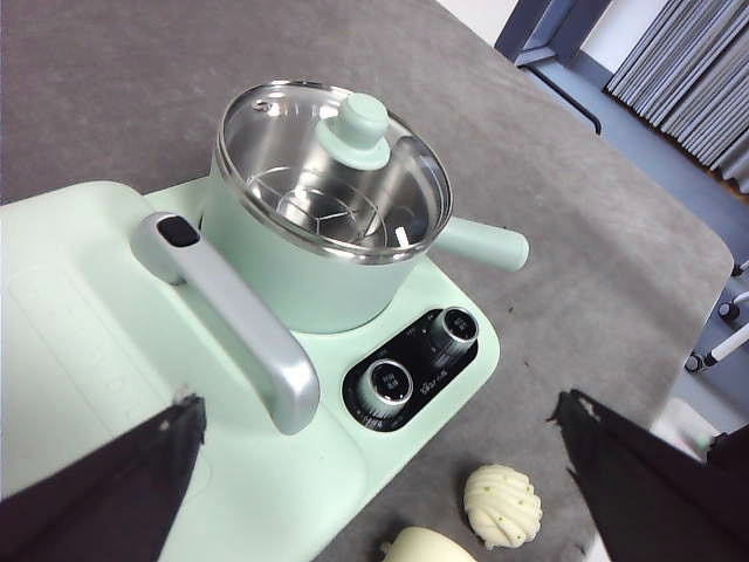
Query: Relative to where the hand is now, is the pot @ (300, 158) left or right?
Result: Left.
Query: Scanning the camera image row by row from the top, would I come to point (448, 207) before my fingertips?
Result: Yes.
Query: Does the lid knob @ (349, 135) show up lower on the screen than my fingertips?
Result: No.
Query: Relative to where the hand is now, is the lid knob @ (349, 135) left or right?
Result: Left.
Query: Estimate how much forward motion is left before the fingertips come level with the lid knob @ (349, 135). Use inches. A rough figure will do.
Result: About 9 inches.
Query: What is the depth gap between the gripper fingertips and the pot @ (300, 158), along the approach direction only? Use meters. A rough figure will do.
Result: About 0.26 meters.
